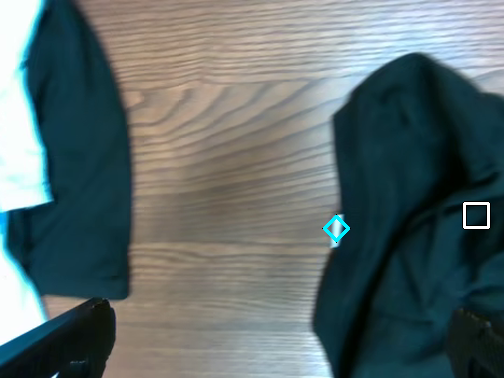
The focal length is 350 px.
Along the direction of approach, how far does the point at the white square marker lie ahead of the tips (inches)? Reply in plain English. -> Roughly 5.6 inches ahead of the tips.
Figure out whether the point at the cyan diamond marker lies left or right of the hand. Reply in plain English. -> The answer is right.
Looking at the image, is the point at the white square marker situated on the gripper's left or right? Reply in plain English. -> Right for the point at the white square marker.
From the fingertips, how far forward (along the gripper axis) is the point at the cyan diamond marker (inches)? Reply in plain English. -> 6.4 inches in the pointing direction.
